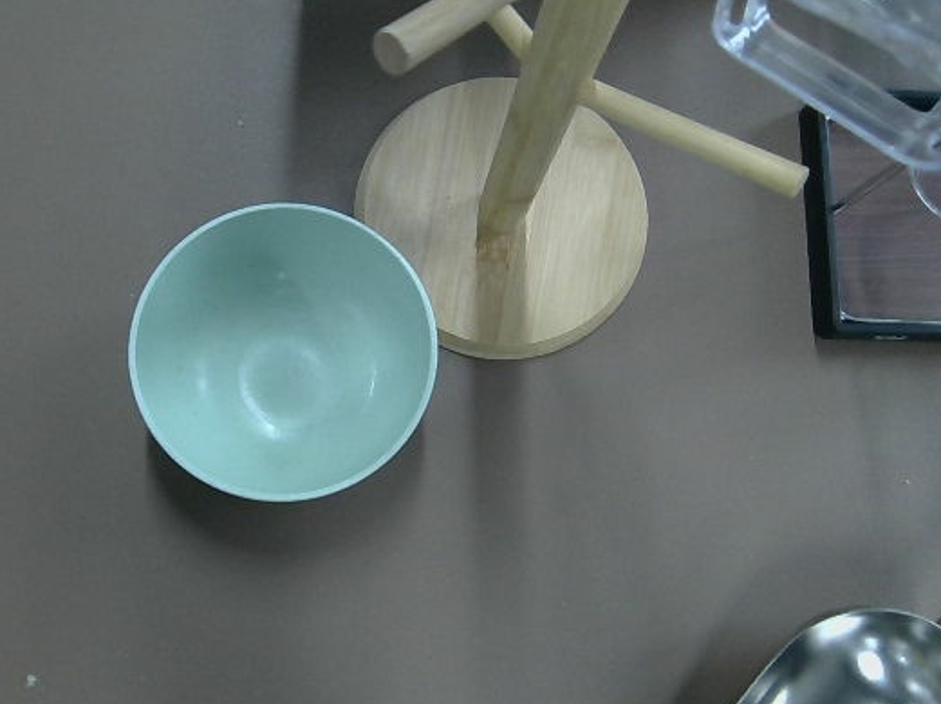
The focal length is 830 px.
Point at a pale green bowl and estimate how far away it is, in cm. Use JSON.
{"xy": [284, 338], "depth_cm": 41.8}
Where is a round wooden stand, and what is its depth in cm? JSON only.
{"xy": [531, 304], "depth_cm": 42.1}
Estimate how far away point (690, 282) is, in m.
0.437
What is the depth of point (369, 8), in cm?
46.3
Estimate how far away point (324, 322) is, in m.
0.416
